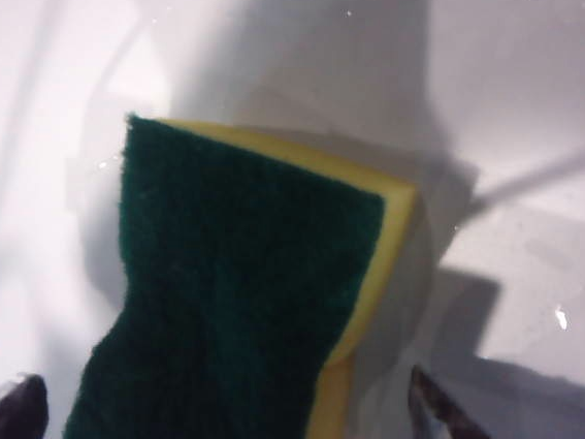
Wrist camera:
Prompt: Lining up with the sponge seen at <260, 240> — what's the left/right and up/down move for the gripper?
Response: Right 0.6 cm, then up 1.9 cm.

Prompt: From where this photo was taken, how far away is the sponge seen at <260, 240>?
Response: 10.2 cm.

